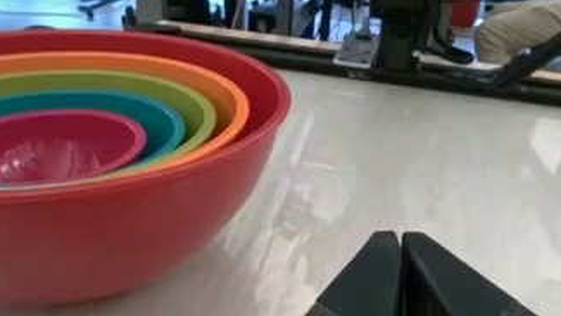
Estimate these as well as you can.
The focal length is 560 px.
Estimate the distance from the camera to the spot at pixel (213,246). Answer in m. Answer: 0.387 m.
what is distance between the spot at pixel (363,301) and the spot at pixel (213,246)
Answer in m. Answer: 0.319 m.
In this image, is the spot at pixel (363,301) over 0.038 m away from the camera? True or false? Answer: True.
